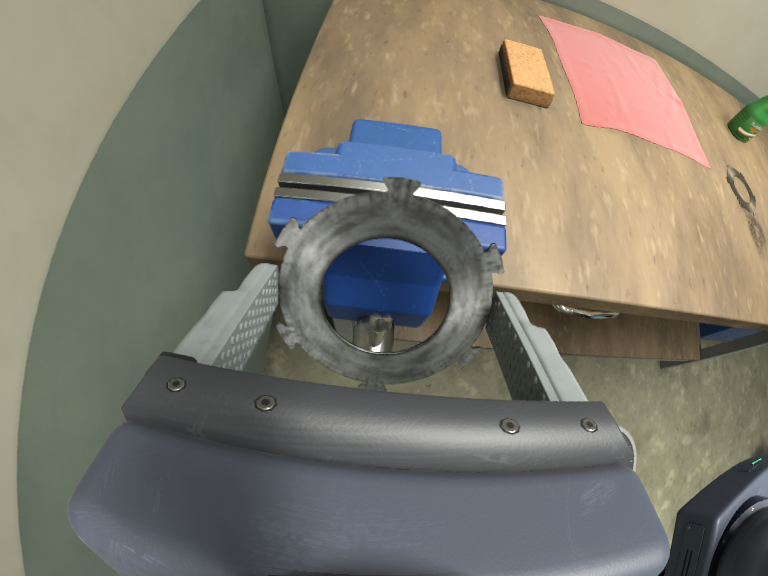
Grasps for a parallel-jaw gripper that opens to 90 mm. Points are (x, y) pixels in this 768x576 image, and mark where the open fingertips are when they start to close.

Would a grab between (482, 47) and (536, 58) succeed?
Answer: No

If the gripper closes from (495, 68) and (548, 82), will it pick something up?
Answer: Yes

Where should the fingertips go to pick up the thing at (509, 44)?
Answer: [[496, 85], [554, 99]]

